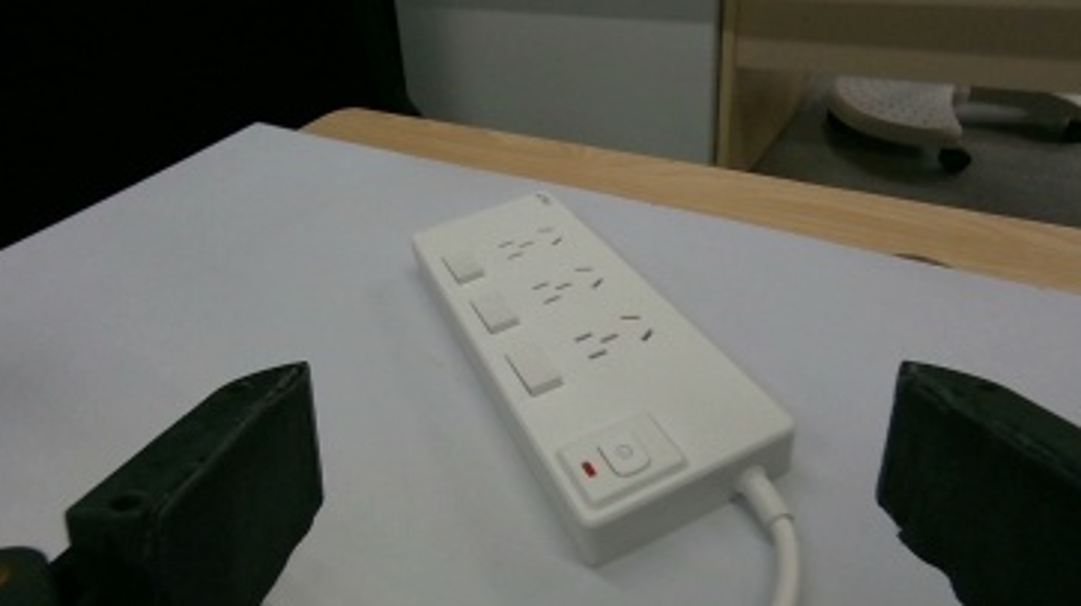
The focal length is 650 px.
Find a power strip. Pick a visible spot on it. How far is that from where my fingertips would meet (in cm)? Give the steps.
Where the fingertips would meet: pixel (593, 395), depth ≈ 11.2 cm
Power strip: pixel (643, 419), depth ≈ 23.7 cm
Ahead = object depth − fingertip depth = 23.7 − 11.2 = 12.5 cm
Right of the fingertips ≈ 2.8 cm
Down from the fingertips ≈ 1.8 cm
Total distance = √(ahead² + right² + down²) = √(12.5² + 2.8² + 1.8²) = 12.9 cm
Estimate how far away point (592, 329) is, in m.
0.278
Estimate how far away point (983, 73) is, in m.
1.152
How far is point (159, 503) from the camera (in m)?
0.062
